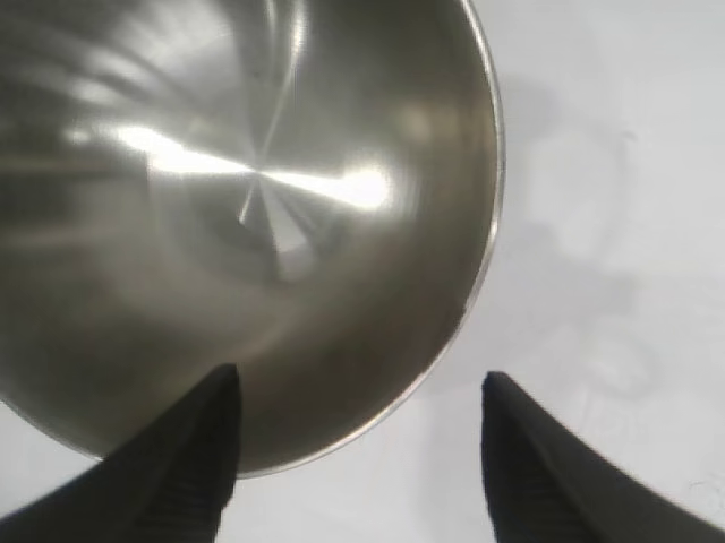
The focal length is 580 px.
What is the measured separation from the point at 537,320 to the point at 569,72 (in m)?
0.106

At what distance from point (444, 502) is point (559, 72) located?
198mm

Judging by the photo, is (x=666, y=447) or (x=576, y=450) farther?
(x=666, y=447)

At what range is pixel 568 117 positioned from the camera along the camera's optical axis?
243mm

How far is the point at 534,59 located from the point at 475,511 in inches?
7.97

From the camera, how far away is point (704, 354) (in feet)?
0.804

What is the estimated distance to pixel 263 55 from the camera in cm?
24.5

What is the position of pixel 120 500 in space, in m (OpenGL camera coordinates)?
(-0.030, -0.030, -0.073)

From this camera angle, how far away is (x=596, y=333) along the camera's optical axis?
0.253m

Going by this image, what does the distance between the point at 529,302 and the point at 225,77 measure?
0.539ft

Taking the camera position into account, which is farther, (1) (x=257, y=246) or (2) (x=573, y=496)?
(1) (x=257, y=246)

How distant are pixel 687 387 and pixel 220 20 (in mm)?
248

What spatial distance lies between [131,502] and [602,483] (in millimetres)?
62

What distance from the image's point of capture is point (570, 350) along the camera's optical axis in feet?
0.839

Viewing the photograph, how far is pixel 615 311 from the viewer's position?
0.250 metres

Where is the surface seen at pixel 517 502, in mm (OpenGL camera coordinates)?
(25, -41, -98)

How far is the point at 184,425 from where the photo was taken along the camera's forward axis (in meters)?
0.093

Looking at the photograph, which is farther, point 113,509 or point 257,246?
point 257,246

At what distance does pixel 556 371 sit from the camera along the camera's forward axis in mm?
258

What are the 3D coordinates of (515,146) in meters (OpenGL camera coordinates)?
(0.064, 0.048, -0.249)

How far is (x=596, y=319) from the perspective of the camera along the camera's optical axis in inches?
9.93
